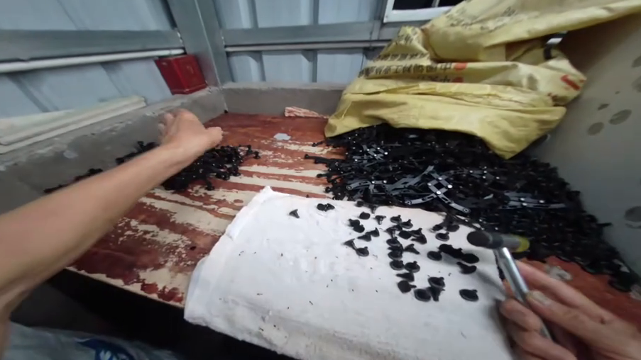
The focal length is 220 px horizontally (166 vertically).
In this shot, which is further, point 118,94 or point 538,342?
point 118,94

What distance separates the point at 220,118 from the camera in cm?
83.4

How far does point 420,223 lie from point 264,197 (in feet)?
0.814

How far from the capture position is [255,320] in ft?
0.686

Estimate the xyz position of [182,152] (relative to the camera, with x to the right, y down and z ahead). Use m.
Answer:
(-0.156, -0.040, 0.233)

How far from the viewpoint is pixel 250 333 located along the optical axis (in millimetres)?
202

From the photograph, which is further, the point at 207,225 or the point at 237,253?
the point at 207,225

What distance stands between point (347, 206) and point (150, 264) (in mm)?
312

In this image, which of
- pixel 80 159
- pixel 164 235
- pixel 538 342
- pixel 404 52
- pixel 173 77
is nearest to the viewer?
pixel 538 342

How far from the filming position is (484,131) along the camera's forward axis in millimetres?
453

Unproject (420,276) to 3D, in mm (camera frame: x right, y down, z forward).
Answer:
(114, 150, 263)

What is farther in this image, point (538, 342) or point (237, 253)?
point (237, 253)

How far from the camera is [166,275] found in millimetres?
253

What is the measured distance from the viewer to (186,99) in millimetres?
710

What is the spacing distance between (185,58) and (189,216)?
763mm

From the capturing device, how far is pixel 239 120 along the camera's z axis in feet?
2.667

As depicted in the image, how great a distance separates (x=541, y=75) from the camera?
449 mm

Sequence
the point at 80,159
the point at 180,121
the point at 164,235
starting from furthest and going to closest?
the point at 80,159
the point at 164,235
the point at 180,121

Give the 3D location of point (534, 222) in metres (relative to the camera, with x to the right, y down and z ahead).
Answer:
(0.316, 0.088, 0.372)

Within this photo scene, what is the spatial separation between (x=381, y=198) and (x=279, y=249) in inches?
7.59

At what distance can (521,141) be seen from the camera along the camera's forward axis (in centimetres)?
48.8

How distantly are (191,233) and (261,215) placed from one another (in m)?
0.119

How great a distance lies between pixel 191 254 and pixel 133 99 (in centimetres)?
63.9
